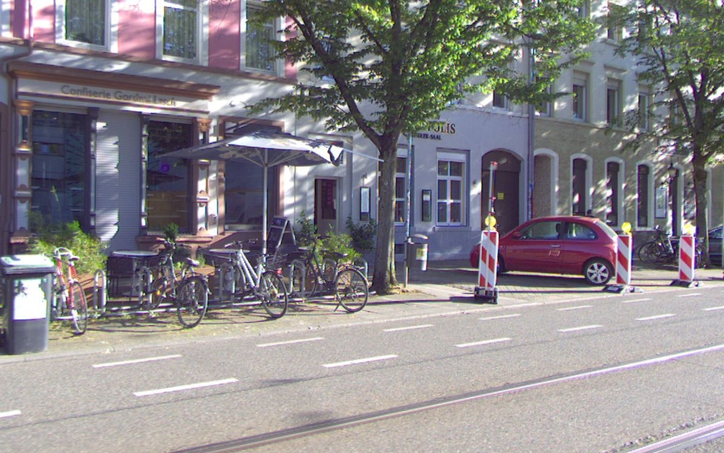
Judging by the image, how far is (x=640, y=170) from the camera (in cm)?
2801

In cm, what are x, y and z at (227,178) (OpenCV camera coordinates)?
(-405, -140, 1861)

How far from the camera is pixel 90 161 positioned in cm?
1324

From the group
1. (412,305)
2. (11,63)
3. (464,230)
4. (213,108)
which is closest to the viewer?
(412,305)

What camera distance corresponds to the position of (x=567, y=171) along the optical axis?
24.5 m

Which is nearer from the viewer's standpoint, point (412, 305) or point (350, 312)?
point (350, 312)

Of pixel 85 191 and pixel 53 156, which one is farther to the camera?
pixel 53 156

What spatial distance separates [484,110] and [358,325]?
45.6ft

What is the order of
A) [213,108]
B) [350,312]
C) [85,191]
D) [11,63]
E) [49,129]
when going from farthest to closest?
[49,129] → [213,108] → [85,191] → [11,63] → [350,312]

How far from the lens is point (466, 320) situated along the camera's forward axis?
9600 mm

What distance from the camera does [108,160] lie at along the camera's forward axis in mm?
13627

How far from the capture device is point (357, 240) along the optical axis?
17.7 metres

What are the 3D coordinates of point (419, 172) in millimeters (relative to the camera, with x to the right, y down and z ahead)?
(1741, -1591, 19708)

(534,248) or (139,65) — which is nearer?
(139,65)

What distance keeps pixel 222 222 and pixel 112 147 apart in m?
3.28

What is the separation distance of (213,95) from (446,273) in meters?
7.05

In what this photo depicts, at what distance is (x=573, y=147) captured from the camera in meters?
24.7

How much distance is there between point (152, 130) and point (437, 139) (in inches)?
345

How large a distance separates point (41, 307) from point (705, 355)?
290 inches

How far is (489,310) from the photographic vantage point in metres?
10.7

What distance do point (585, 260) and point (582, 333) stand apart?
288 inches

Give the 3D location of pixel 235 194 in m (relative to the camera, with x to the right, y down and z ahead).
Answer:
(-3.74, -0.91, 18.22)

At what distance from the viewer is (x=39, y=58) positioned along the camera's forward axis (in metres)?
12.6
